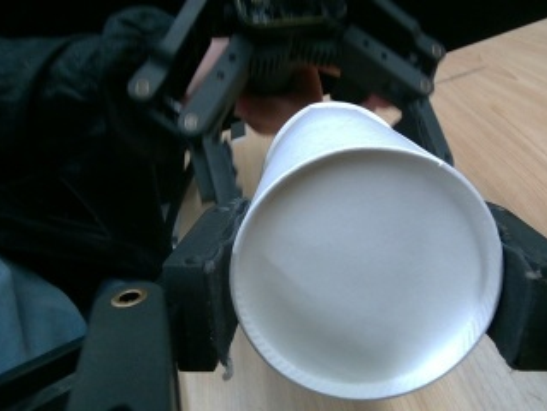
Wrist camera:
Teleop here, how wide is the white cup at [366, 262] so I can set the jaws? about 2.2 in
